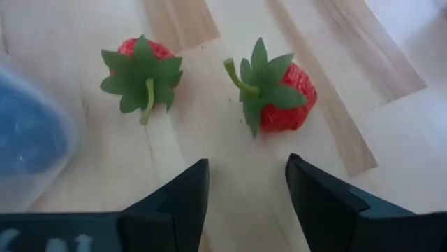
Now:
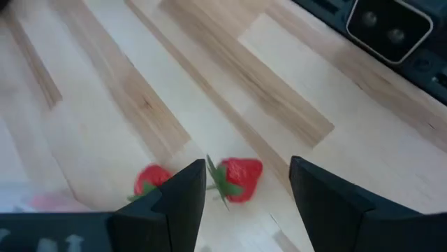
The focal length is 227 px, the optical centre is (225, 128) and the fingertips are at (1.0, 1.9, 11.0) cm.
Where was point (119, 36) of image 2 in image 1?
out of view
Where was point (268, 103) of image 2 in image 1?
[344, 32]
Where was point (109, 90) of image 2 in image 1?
out of view
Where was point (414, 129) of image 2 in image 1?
out of view
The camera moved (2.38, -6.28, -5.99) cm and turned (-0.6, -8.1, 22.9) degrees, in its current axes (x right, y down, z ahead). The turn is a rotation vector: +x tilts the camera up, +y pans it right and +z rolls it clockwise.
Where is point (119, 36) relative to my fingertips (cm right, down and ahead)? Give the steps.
Same point in image 1: out of view, so can't triangulate
Estimated depth ≈ 24.8 cm
Right of the camera = (x - centre x) × depth / focal length = (119 - 225) × 24.8 / 227 = -11.6 cm
Down from the camera = (y - centre y) × depth / focal length = (36 - 128) × 24.8 / 227 = -10.1 cm
From the fingertips = (right, down, depth) - fingertips = (-11.6, -10.1, 24.8) - (1.0, 1.9, 11.0) = (-12.6, -12.0, 13.8) cm
Between the fingers? no
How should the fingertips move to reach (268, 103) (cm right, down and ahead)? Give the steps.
Same point in image 1: (344, 32)
Lens distortion: small
Without the rotation = (344, 32) rotated by (0.6, 8.1, -22.9) degrees = (335, -27)
Shift in y = -27 - 103 = -130 px
Pixels from centre = -27 - 128 = -155 px
Depth = (focal length × move down - pixels from centre × move ahead) / shift = (227 × (-6.28) - (-155) × (-5.99)) / (-130) = (-1425.56 - 928.45) / (-130) = -2354.01 / (-130) = 18.1 cm
Right of the camera = (x - centre x) × depth / focal length = (268 - 225) × 18.1 / 227 = 3.4 cm
Down from the camera = (y - centre y) × depth / focal length = (103 - 128) × 18.1 / 227 = -2.0 cm
From the fingertips = (right, down, depth) - fingertips = (3.4, -2.0, 18.1) - (1.0, 1.9, 11.0) = (2.4, -3.9, 7.1) cm
Between the fingers? no
